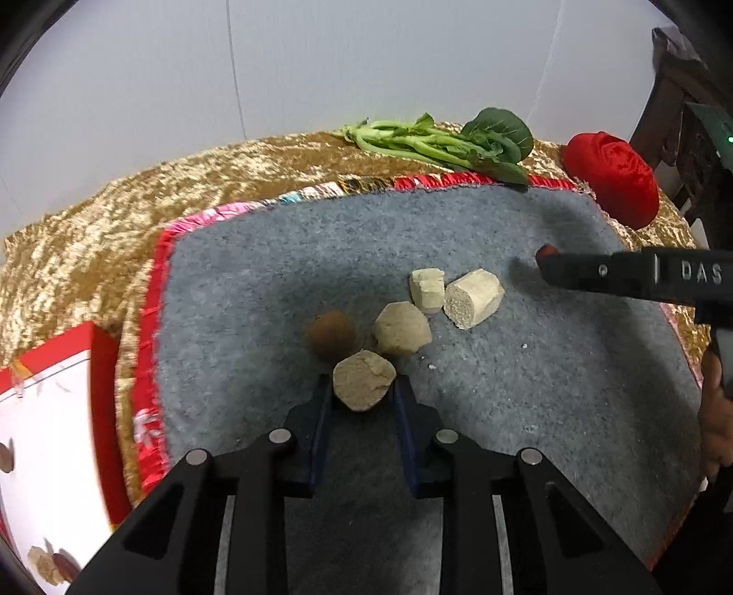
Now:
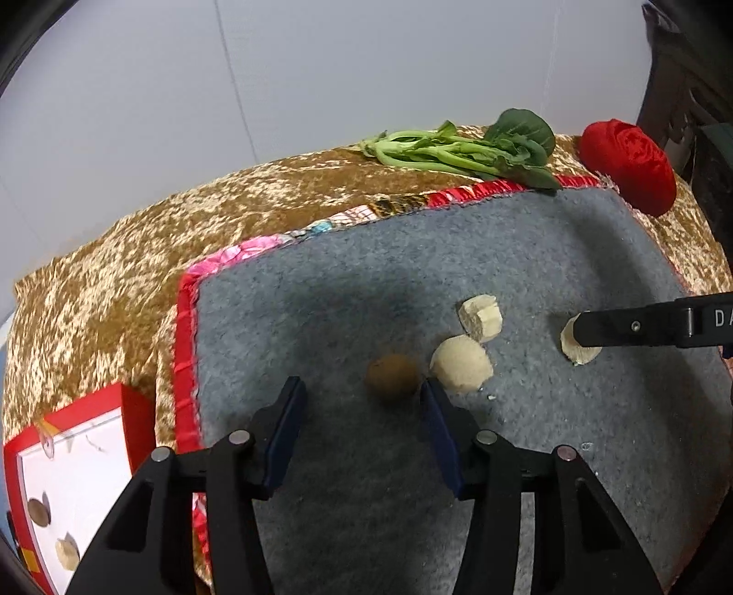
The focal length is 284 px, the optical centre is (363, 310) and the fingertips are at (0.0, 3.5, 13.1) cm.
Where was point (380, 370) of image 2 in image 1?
[319, 324]
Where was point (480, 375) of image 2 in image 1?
[418, 340]
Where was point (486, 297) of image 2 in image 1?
[435, 270]
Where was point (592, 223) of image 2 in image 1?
[561, 221]
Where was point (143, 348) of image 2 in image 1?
[117, 296]
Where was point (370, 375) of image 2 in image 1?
[311, 329]
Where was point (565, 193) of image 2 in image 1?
[536, 191]
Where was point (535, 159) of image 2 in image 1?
[509, 156]
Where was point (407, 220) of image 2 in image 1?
[371, 198]
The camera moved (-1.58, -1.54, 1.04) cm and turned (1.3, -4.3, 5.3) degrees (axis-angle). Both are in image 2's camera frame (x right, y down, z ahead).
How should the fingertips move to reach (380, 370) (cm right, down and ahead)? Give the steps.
In image 1: (319, 324)
Lens distortion: small
Corrected for the turn = (319, 324) rotated by (-1.3, 4.3, -5.3) degrees = (342, 333)
Shift in x = 342 - 380 = -38 px
Pixels from centre = 342 - 363 = -21 px
Depth = (focal length * move right - pixels from centre * move ahead) / shift = (284 * (-1.58) - (-21) * 1.04) / (-38) = (-448.72 - (-21.84)) / (-38) = -426.88 / (-38) = 11.2 cm
Right of the camera = (x - centre x) * depth / focal length = (380 - 363) * 11.2 / 284 = 0.7 cm
Down from the camera = (y - centre y) * depth / focal length = (370 - 310) * 11.2 / 284 = 2.4 cm
From the fingertips = (right, down, depth) - fingertips = (0.7, 2.4, 11.2) - (0.0, 3.5, 13.1) = (0.7, -1.1, -1.9) cm
Between the fingers? maybe
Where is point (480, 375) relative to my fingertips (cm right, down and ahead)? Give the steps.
In image 1: (418, 340)
Lens distortion: too large to triangulate
Depth: about 11.5 cm
Right of the camera: about 5.1 cm
Down from the camera: about 2.9 cm
From the fingertips = (right, down, depth) - fingertips = (5.1, 2.9, 11.5) - (0.0, 3.5, 13.1) = (5.1, -0.6, -1.6) cm
Between the fingers? no
